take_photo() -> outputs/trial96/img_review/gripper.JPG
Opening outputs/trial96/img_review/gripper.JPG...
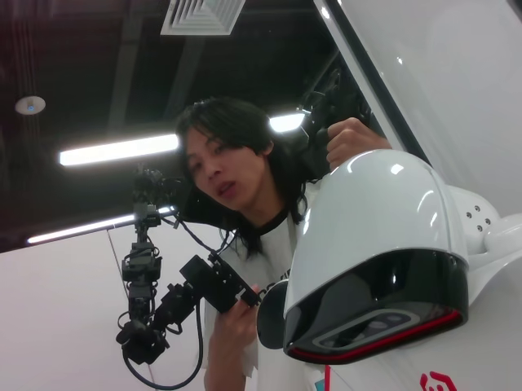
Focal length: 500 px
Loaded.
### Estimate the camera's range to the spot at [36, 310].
The camera is 135.5 cm from the spot at [36, 310].

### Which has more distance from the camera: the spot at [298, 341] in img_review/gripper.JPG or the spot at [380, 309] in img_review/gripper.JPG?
The farther one is the spot at [298, 341] in img_review/gripper.JPG.

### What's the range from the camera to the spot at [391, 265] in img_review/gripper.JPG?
24.9 cm from the camera.

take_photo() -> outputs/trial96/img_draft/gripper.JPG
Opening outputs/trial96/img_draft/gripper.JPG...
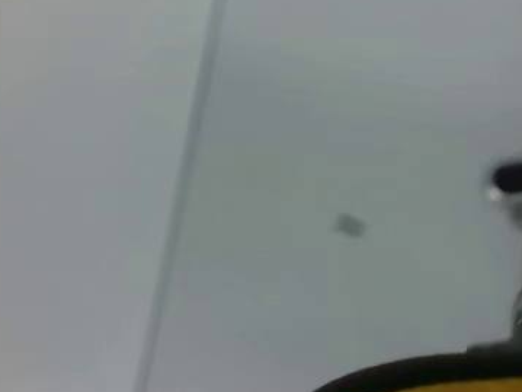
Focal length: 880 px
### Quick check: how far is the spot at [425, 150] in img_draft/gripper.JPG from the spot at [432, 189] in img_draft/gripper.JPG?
approx 4.0 cm

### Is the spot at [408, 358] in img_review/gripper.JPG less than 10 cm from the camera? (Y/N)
N.

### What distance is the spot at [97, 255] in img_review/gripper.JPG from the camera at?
148.5 cm or so.

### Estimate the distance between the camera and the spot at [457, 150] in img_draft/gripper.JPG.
It's about 86.7 cm away.

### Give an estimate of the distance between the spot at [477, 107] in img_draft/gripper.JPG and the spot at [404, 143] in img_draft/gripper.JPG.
Approximately 7.7 cm.

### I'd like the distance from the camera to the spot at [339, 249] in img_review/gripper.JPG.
Roughly 28.7 cm from the viewpoint.

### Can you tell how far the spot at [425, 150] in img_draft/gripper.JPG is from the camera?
About 87.2 cm from the camera.

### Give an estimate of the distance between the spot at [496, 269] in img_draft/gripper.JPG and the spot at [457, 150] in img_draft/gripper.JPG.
Estimated: 12.4 cm.

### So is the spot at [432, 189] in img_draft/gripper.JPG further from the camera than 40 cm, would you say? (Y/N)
Y.

